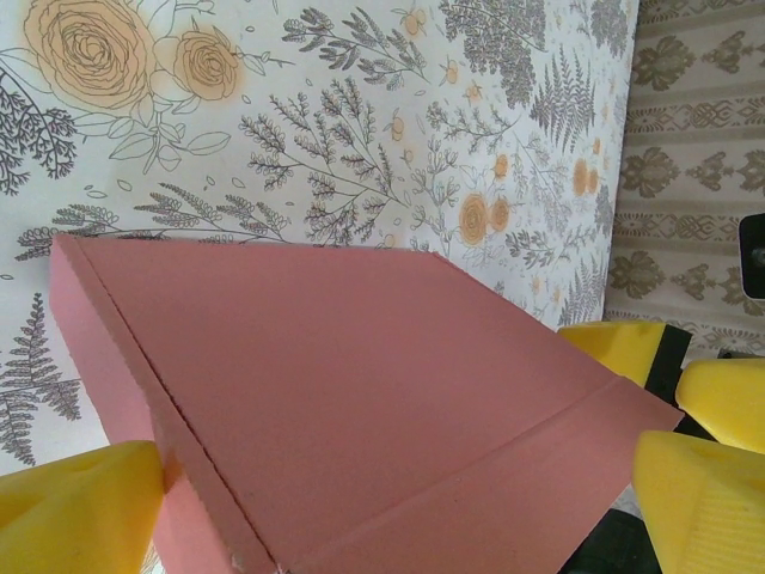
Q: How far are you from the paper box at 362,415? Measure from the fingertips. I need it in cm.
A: About 2.4cm straight-line.
